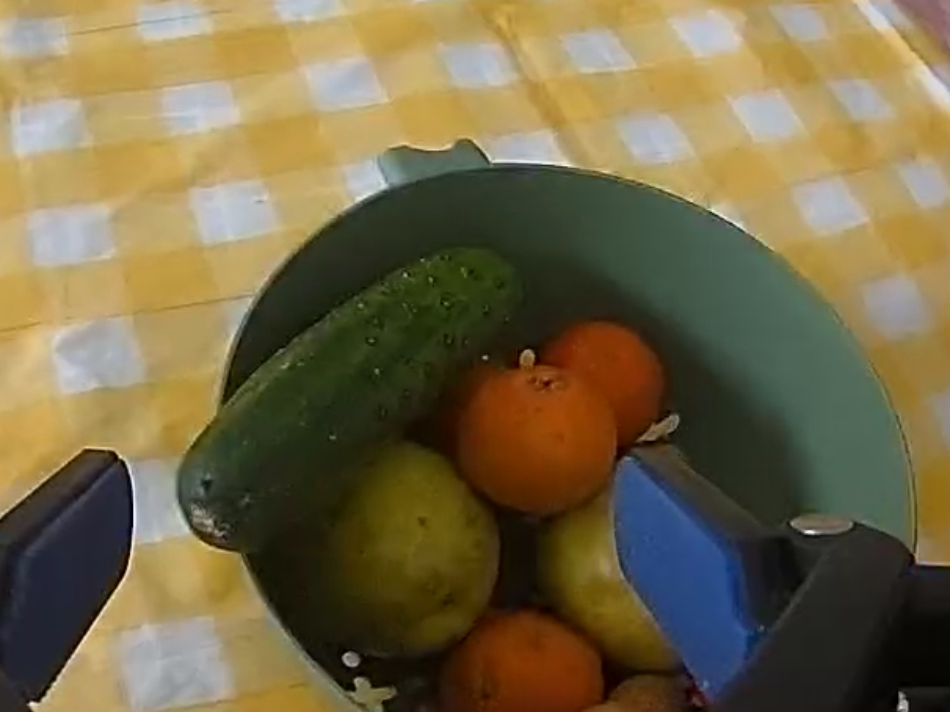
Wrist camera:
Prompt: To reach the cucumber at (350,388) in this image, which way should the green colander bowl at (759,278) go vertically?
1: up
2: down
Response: 2

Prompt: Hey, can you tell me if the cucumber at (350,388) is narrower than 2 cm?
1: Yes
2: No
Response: 2

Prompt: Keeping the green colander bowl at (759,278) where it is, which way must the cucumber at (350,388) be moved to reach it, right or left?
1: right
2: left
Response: 1

